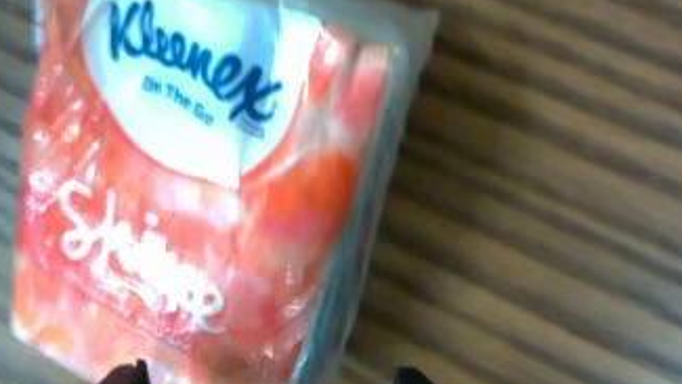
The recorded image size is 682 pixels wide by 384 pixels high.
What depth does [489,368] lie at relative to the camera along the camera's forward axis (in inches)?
4.91

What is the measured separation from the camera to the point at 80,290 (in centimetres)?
10.8

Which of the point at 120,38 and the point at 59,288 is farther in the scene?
the point at 59,288

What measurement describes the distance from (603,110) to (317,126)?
0.142ft

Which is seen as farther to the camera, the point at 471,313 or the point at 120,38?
the point at 471,313

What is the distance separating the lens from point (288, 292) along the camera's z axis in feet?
0.31

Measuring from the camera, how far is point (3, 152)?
0.14 metres

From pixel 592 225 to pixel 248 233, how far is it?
5.3 cm

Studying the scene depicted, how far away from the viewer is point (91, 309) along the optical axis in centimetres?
10.8

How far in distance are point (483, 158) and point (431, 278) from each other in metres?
0.02

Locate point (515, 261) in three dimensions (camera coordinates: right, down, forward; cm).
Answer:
(2.8, 1.1, 11.5)

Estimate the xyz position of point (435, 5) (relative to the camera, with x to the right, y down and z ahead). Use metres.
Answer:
(0.014, -0.028, 0.101)

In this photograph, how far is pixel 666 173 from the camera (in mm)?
102

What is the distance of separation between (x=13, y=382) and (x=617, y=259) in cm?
14.6

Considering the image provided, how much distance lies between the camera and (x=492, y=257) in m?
0.12

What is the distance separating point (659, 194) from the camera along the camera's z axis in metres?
0.10

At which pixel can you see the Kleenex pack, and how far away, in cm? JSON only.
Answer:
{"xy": [202, 194], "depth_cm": 9.3}
